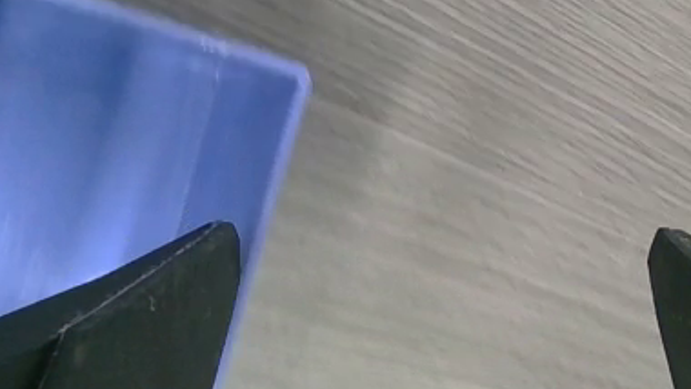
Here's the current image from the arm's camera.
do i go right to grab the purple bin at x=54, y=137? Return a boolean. False
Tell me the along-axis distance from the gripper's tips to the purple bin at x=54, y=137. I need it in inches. Roughly 1.8 inches ahead of the tips.
